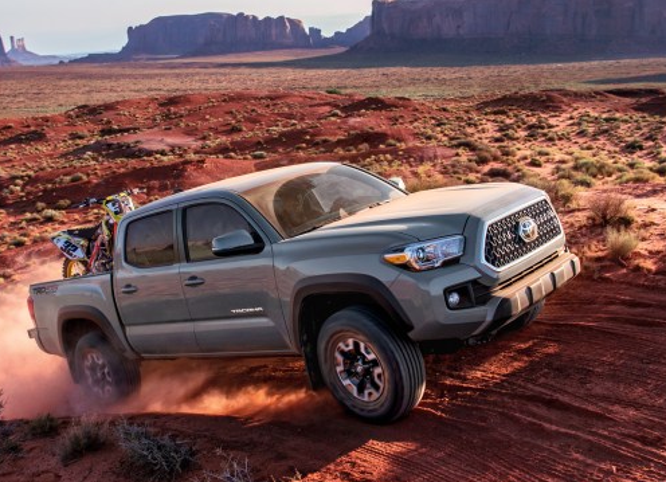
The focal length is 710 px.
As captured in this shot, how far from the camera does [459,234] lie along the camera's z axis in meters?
4.80

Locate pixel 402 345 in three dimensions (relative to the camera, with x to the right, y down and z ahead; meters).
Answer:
(0.47, 0.71, 4.84)

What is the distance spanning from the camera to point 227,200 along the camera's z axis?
18.5ft

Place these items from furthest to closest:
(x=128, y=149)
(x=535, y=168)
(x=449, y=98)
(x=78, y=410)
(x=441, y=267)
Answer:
(x=449, y=98), (x=128, y=149), (x=535, y=168), (x=78, y=410), (x=441, y=267)

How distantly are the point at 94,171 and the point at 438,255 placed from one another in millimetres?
25042

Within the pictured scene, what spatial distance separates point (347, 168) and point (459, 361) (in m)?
2.01

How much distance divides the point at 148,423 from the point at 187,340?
2.51ft

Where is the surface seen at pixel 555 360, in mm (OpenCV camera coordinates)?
(1825, 983, 5860)

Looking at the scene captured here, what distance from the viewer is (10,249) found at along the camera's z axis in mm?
16602

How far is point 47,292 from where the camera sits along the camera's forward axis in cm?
724

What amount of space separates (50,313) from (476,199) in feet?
14.9

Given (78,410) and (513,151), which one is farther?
(513,151)

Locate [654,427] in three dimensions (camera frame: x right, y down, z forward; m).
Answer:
(2.07, 1.21, 4.60)

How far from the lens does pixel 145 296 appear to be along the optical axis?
619 centimetres

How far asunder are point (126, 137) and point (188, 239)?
34129 mm

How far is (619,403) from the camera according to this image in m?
4.98

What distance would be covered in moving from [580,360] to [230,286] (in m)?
2.88

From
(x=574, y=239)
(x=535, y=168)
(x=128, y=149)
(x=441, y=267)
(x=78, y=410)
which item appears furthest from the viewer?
(x=128, y=149)

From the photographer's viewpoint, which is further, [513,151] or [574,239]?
[513,151]

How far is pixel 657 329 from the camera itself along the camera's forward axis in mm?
6157

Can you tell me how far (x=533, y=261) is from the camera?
5.29m

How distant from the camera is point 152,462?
16.0ft

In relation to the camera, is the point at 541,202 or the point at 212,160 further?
the point at 212,160
